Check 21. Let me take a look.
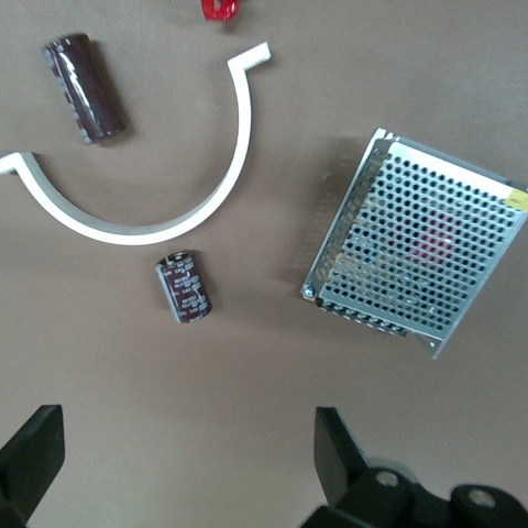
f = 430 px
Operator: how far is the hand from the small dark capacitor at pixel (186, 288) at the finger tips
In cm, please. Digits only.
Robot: 15.4
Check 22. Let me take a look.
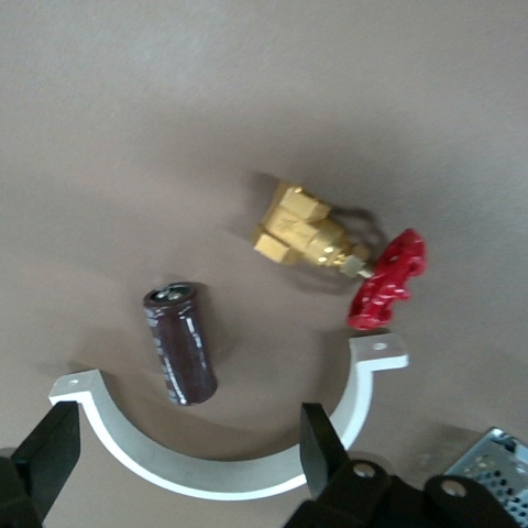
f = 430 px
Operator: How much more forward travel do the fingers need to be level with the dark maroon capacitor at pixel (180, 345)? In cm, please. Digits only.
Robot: 5.8
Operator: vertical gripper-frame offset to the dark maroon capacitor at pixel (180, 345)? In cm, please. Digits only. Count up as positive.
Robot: 1.8
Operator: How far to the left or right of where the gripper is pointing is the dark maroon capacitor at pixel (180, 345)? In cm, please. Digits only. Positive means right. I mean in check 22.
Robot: -0.8
